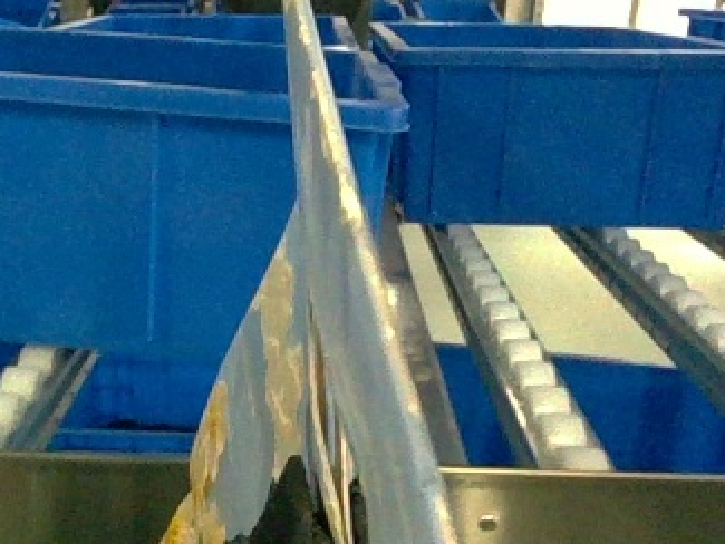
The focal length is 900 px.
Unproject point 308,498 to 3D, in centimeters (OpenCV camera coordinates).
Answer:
(-0.5, 2.2, 8.7)

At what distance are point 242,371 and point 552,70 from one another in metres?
0.742

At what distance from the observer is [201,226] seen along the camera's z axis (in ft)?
1.707

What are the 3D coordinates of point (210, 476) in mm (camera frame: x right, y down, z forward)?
(-32, 43, 185)

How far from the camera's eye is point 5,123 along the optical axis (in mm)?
495

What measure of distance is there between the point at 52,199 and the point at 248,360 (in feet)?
1.341

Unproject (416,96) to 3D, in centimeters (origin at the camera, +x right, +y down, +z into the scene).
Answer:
(4.8, -16.2, 84.3)

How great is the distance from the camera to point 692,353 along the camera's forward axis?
2.281 feet

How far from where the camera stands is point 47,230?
0.520 m

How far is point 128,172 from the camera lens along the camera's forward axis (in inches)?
19.99

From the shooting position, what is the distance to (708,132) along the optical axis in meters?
0.877

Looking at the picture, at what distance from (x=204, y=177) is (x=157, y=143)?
0.033m

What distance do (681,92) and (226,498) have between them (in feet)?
2.605

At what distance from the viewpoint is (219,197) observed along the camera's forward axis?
0.514 m

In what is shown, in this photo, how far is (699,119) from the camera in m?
0.871

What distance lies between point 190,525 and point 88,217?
0.346 meters

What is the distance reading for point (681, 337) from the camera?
717 mm
